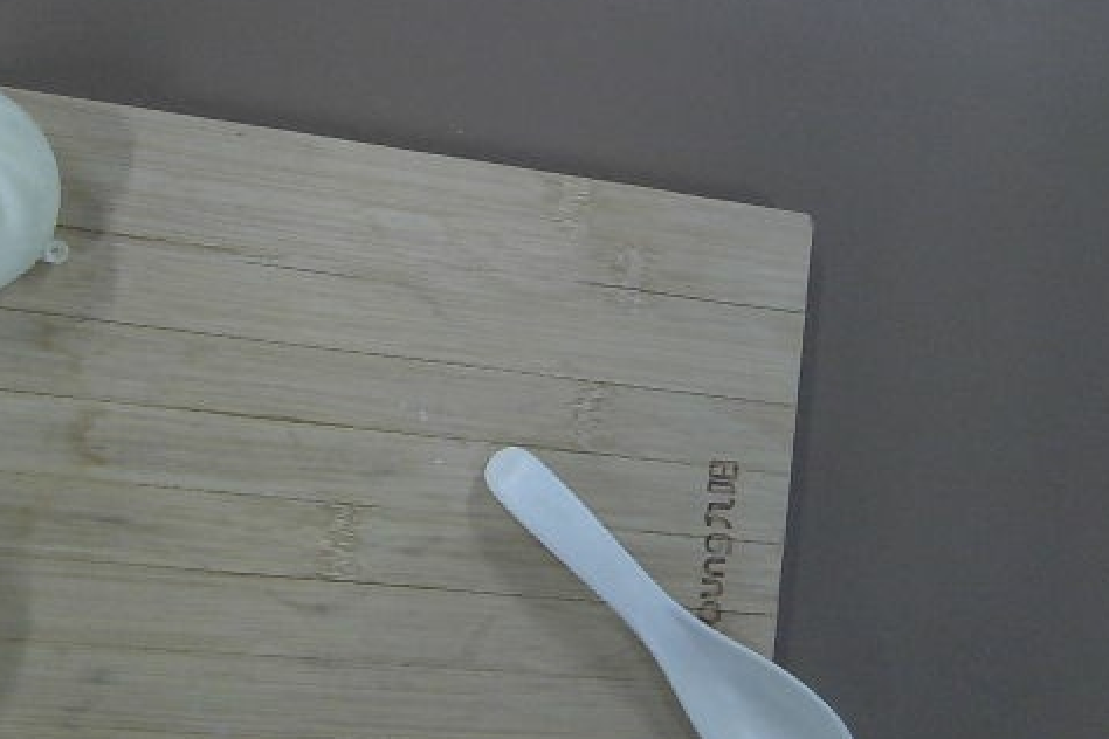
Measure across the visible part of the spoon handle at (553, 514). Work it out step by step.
Actual span ≈ 6.7 cm
Opposite edges: (494, 455), (653, 614)
Apparent span = √((653 − 494)² + (614 − 455)²) = 225 px
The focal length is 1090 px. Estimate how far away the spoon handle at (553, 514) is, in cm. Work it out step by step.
Distance from the camera = focal length × actual span ÷ apparent span = 1090 × 6.7 ÷ 225 = 32.5 cm
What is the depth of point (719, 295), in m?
0.361
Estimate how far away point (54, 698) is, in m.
0.306
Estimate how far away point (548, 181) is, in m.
0.352
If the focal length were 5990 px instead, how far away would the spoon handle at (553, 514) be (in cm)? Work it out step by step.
Distance from the camera = focal length × actual span ÷ apparent span = 5990 × 6.7 ÷ 225 = 178.4 cm
